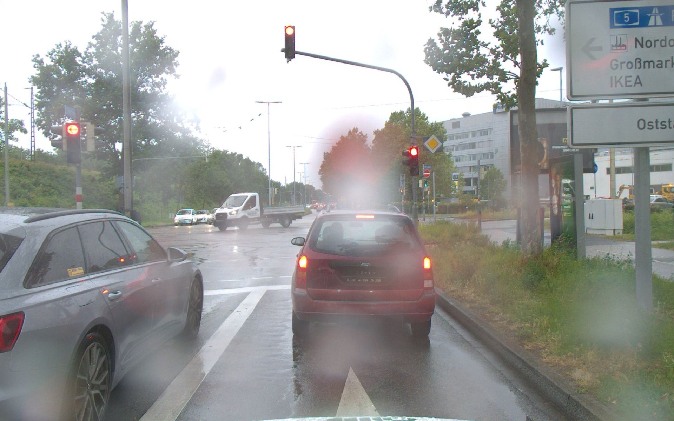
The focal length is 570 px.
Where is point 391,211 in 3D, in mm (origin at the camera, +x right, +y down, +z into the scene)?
(532, 39, 6164)

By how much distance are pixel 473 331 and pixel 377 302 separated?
5.44 ft

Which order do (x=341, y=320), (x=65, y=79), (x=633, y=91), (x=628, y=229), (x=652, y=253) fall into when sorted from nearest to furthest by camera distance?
(x=341, y=320), (x=633, y=91), (x=652, y=253), (x=628, y=229), (x=65, y=79)

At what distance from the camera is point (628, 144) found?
6.74m

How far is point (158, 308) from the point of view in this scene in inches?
198

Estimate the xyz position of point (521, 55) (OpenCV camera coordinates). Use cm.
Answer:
(221, -178, 698)

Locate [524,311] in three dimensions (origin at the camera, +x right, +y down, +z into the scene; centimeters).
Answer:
(229, 124, 710)

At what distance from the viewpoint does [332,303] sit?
19.7ft

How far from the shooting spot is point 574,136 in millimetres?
6805

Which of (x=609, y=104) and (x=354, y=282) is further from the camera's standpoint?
(x=609, y=104)

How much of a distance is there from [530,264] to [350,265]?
5.48 metres

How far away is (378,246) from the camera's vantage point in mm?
6088

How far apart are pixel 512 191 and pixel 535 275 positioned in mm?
2025

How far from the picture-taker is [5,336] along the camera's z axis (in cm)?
284

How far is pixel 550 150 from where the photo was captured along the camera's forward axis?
700 centimetres

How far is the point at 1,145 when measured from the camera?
1826 inches

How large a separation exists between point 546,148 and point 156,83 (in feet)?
219

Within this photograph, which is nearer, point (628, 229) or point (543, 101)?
point (543, 101)

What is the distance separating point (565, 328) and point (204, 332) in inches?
173

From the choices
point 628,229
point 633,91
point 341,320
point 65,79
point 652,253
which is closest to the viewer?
point 341,320

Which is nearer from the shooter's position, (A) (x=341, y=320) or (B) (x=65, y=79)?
(A) (x=341, y=320)

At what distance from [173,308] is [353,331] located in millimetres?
1845

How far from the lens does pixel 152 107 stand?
196 ft
